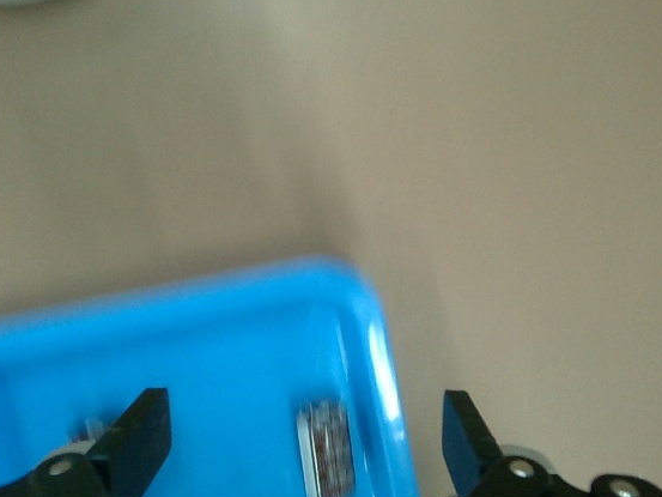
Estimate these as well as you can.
Taking pixel (645, 489) as the closer one, how much farther is pixel (436, 260)? Give it in cm. Answer: About 18.5 cm
Taking pixel (71, 455) as the closer one, how much farther is pixel (192, 440)? Give it in cm. Answer: About 16.4 cm
Work out how far pixel (426, 59) is from the camera's viewpoint. Give it in cm. Answer: About 27.1 cm
depth from camera for pixel (661, 258)
Give it in cm. Answer: About 28.9 cm
Between pixel (641, 115) and pixel (645, 489), how far is it? Give it in cm. Answer: About 26.2 cm
